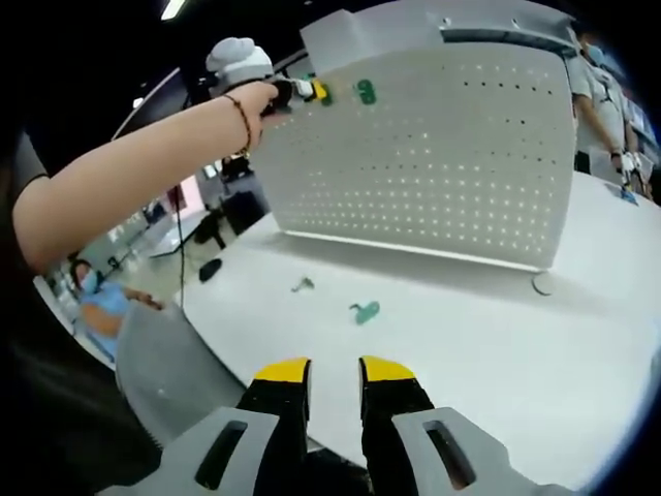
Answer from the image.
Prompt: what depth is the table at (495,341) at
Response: ~227 mm.

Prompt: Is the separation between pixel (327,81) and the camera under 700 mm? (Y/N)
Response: Y.

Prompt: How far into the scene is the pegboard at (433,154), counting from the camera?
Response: ~287 mm.

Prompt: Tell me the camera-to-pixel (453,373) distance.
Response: ~220 mm.

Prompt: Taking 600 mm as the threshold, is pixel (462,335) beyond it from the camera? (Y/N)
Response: N.

